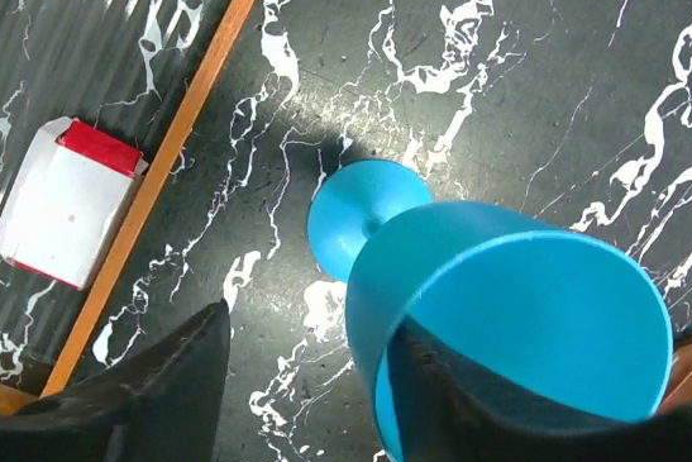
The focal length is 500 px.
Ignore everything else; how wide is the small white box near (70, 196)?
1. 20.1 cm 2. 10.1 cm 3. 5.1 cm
3. 5.1 cm
